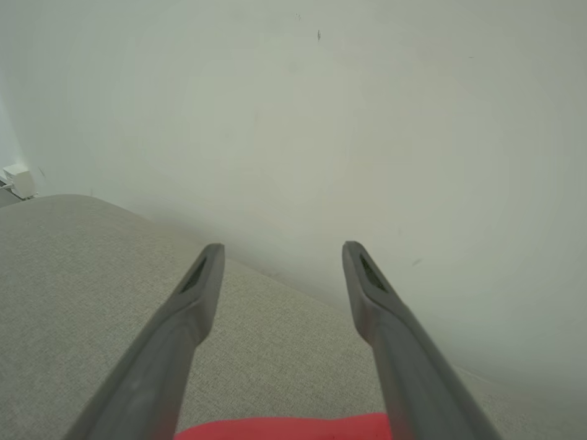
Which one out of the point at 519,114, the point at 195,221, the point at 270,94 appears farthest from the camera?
the point at 195,221

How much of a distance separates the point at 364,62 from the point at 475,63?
0.111 metres

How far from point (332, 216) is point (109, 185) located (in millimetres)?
587

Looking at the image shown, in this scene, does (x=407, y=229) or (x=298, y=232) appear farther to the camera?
(x=298, y=232)

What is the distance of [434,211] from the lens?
0.363m

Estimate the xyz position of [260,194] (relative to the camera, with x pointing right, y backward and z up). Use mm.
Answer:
(-53, -492, 41)

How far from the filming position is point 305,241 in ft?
1.578

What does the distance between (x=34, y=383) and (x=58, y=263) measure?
168 millimetres

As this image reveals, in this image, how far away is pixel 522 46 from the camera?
271 mm

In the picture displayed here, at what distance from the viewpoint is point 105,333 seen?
0.805ft

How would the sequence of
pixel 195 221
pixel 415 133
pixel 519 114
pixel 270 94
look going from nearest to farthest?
1. pixel 519 114
2. pixel 415 133
3. pixel 270 94
4. pixel 195 221

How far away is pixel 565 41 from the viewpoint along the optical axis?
0.255 m

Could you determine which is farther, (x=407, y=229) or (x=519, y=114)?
(x=407, y=229)

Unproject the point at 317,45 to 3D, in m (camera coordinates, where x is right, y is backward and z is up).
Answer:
(0.027, -0.363, 0.202)

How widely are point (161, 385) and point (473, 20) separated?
1.200 feet

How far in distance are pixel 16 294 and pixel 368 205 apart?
0.405 meters

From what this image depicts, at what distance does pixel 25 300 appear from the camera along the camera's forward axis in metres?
0.281

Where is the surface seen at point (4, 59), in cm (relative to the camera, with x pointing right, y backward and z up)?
(-76.5, -78.9, 42.6)

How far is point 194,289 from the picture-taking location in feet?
0.283

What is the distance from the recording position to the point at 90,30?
0.561m

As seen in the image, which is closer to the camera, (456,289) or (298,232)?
(456,289)

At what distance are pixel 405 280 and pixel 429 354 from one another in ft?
1.242

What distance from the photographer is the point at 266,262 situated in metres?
0.548
